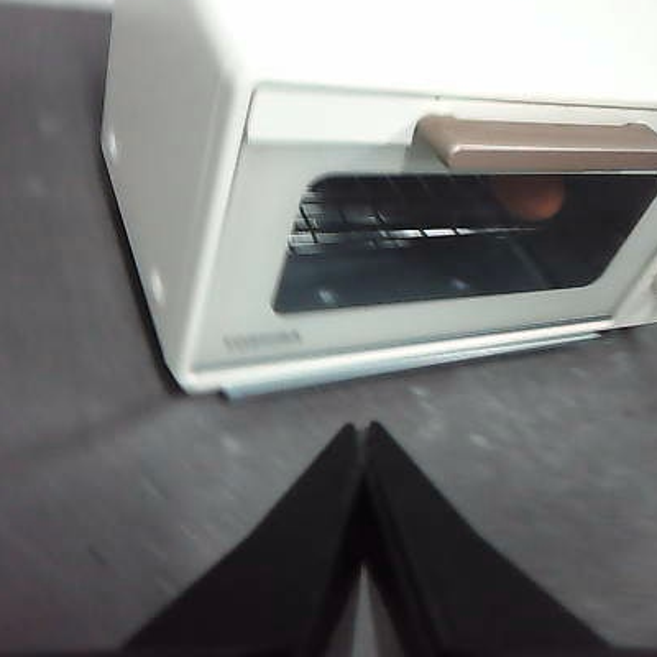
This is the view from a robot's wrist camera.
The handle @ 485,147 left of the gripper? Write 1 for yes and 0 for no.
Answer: 0
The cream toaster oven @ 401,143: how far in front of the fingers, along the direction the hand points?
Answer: I'd say 21.1 cm.
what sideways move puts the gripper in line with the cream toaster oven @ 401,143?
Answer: Estimate: 1.5 cm right.
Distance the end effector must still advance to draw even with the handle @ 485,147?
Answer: 19.5 cm more.
